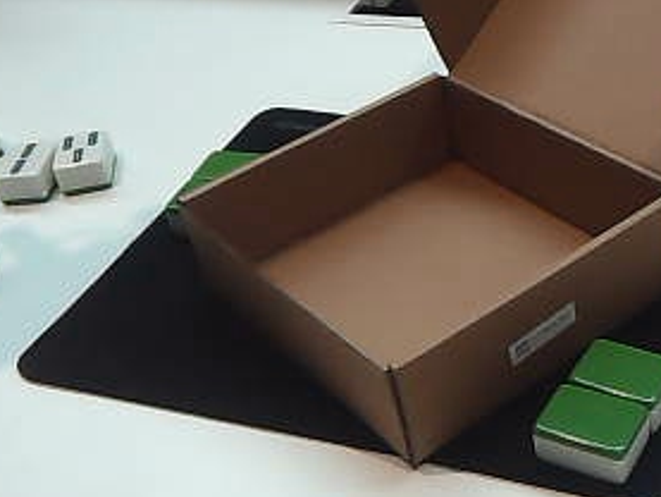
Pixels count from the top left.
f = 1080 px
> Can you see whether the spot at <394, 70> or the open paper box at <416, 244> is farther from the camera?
The spot at <394, 70> is further.
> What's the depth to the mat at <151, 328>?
62.3 cm from the camera.
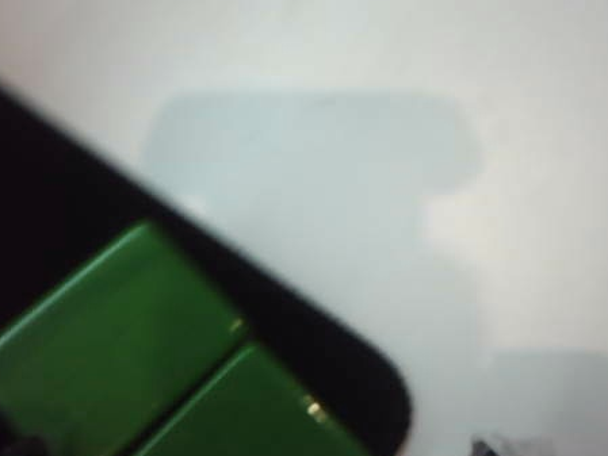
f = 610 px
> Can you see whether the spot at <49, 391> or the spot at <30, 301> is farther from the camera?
The spot at <30, 301> is further.
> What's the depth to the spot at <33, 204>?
14.8 cm from the camera.
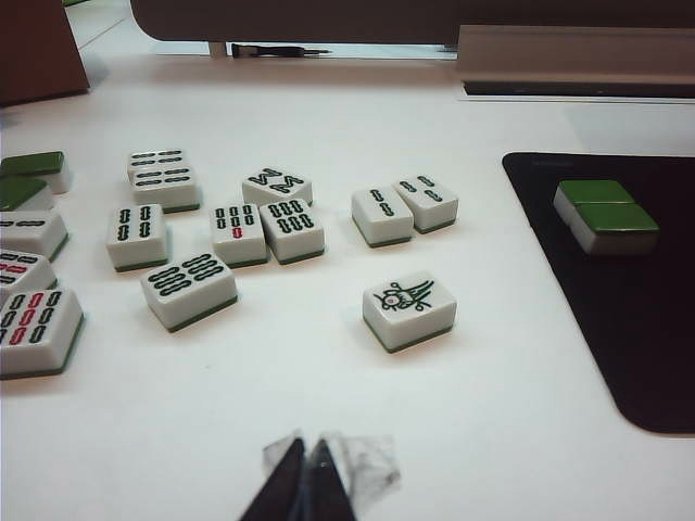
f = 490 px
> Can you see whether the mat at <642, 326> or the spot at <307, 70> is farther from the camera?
The spot at <307, 70> is further.
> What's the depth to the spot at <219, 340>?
27.3 cm from the camera.
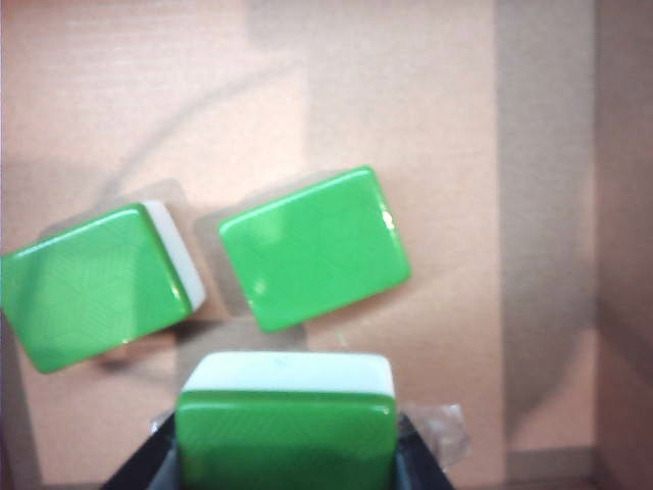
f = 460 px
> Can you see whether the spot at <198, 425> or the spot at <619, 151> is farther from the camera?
The spot at <619, 151> is further.
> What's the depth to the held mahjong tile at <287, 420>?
8.4 cm from the camera.
